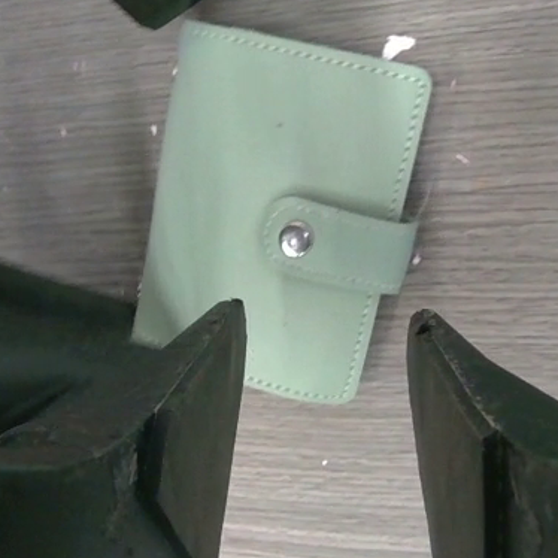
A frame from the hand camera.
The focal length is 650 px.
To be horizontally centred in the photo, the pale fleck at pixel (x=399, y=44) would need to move left.
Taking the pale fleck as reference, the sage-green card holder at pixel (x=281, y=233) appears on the left side in the photo.
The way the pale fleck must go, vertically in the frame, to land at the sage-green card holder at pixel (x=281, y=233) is down.
